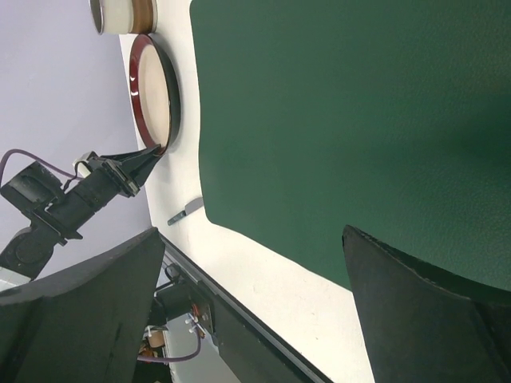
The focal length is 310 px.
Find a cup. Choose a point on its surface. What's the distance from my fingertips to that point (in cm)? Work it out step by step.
Where the fingertips would meet: pixel (251, 231), depth ≈ 14.9 cm
Cup: pixel (116, 16), depth ≈ 46.0 cm
Forward = object depth - fingertip depth = 46.0 - 14.9 = 31.1 cm
Right of the fingertips ≈ -20.5 cm
Down from the fingertips ≈ -28.4 cm
Total distance = √(forward² + right² + down²) = √(31.1² + (-20.5)² + (-28.4)²) = 46.8 cm
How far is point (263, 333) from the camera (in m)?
0.440
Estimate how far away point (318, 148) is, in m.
0.280
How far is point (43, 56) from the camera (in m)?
0.702
